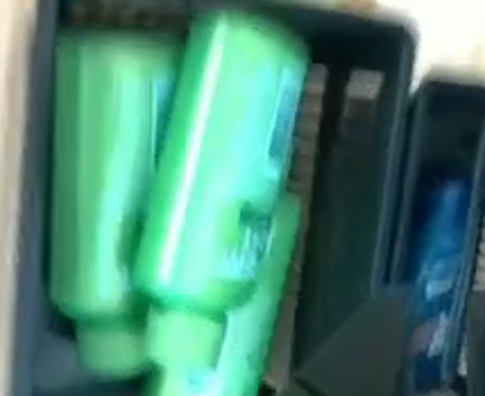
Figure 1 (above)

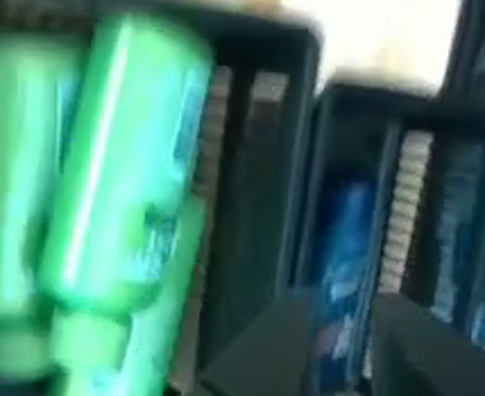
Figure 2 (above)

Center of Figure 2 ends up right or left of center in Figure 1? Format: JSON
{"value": "right"}

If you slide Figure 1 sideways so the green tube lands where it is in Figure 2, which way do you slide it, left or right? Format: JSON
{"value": "left"}

